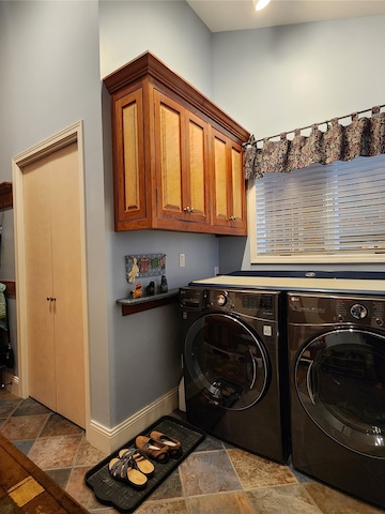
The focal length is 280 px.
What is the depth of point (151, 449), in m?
1.63
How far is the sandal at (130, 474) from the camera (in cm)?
147.6
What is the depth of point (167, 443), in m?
1.66
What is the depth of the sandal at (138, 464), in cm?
155.9
